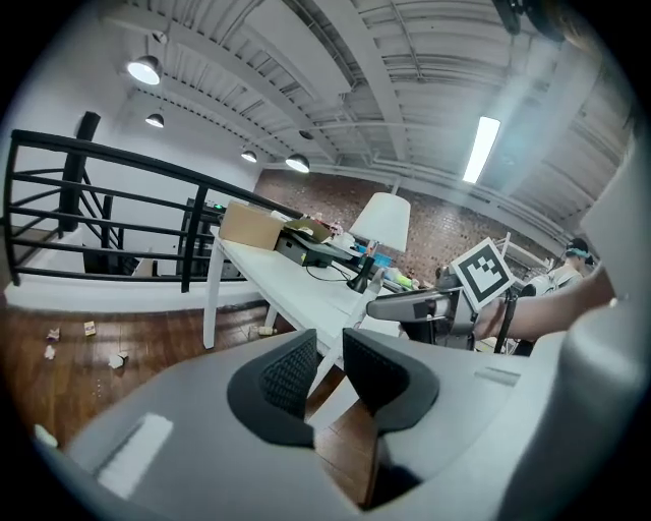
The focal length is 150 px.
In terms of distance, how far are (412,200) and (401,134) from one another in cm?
133.9

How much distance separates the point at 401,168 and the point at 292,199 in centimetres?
328.9

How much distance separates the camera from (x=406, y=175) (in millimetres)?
2916

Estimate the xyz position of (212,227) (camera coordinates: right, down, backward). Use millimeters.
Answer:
(-519, -127, -600)

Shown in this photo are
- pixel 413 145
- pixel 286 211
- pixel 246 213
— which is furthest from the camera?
pixel 413 145

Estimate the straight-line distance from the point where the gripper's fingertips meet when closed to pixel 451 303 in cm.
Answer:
15.8

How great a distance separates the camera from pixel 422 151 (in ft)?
7.446

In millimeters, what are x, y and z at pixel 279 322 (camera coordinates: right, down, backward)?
(-434, 614, -1317)

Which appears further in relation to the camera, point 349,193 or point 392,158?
point 349,193

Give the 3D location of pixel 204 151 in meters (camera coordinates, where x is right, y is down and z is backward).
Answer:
(-4.069, -3.503, -3.751)

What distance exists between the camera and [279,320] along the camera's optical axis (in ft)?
4.421

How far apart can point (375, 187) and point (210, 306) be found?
142.84 inches

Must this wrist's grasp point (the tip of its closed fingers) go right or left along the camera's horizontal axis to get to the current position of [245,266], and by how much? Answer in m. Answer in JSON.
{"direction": "left", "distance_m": 0.238}

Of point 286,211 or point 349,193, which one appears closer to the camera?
point 286,211

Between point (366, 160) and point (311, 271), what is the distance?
3293mm

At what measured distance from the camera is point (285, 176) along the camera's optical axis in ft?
16.522

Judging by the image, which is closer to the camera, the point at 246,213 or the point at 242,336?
the point at 246,213

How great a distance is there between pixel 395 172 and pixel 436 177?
0.919m

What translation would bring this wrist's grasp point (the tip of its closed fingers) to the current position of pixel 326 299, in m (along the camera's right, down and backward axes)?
(-0.009, 0.062, -0.281)

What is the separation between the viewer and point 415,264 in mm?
2749

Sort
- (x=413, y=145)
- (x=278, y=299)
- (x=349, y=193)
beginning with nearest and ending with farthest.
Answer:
1. (x=278, y=299)
2. (x=413, y=145)
3. (x=349, y=193)

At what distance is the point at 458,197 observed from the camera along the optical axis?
2.347 metres

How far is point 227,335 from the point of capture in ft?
3.031

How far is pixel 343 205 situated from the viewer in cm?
370.0

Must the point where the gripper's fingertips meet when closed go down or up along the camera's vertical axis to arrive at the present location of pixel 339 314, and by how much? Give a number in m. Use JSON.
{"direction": "down", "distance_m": 0.084}

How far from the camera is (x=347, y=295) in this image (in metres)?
0.479

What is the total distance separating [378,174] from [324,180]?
1.575m
